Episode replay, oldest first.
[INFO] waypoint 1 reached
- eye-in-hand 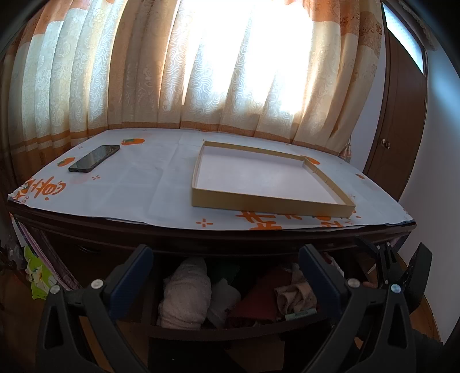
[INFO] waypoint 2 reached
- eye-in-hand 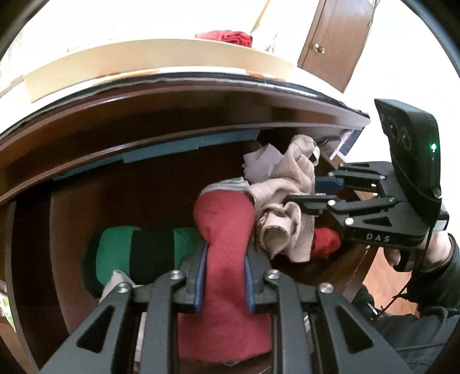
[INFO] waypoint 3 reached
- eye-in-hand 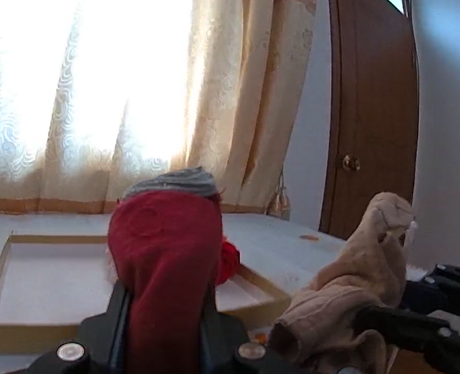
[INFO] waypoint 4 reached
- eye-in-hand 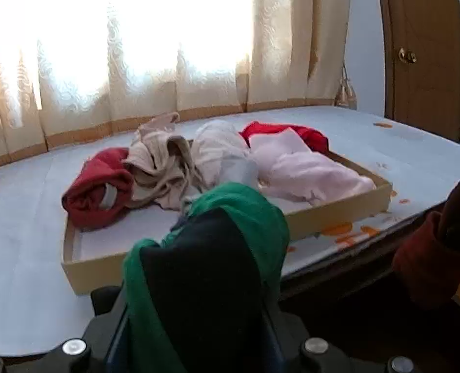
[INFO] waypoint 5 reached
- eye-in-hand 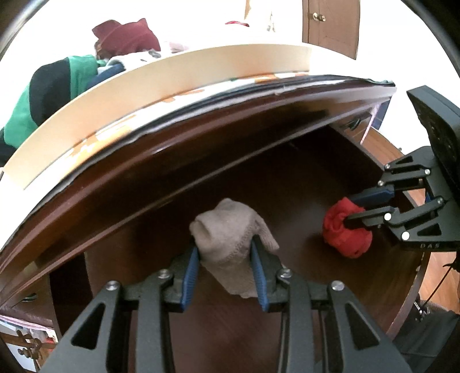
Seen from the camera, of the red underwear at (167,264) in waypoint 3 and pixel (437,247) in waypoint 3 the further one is pixel (437,247) in waypoint 3.
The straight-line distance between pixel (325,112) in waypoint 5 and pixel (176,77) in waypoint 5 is 13 cm.
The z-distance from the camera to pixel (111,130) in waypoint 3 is 64 cm.
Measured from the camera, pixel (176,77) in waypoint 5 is 9 cm away.
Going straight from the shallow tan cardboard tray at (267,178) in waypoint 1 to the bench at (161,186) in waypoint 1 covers 20 cm.
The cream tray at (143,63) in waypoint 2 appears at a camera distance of 10 cm.
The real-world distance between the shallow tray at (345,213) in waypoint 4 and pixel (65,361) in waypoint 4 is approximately 22 cm.
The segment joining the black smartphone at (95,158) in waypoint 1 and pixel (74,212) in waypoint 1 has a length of 19 cm.
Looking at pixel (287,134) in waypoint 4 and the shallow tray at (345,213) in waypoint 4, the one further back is pixel (287,134) in waypoint 4.
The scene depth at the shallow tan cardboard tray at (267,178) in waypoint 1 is 34 cm.
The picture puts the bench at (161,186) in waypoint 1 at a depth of 25 cm.
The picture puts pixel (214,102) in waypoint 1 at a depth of 57 cm.
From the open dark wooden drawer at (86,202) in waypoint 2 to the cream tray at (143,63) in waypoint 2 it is 17 cm.
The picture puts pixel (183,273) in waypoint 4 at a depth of 8 cm.
